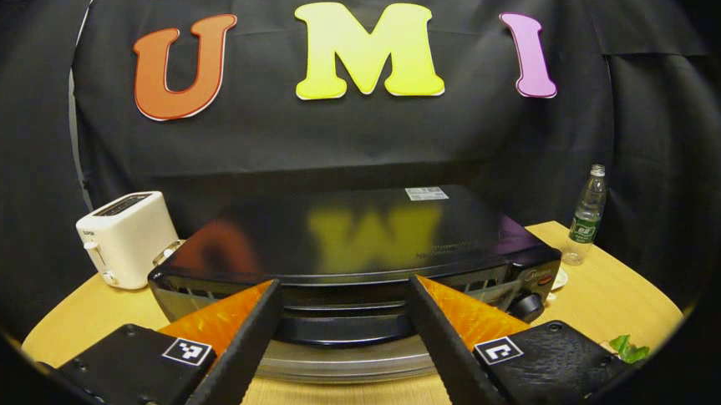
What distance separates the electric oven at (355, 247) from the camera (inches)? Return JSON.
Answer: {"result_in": 7.8}
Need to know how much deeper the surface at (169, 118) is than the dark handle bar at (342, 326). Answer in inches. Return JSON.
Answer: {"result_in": 11.6}
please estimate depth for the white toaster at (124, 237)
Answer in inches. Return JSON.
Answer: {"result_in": 11.5}
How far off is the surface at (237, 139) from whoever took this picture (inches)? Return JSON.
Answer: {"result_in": 19.0}
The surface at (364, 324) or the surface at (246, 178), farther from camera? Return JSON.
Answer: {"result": "surface at (246, 178)"}
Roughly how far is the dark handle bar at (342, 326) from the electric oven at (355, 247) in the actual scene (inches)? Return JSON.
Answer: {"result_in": 2.7}
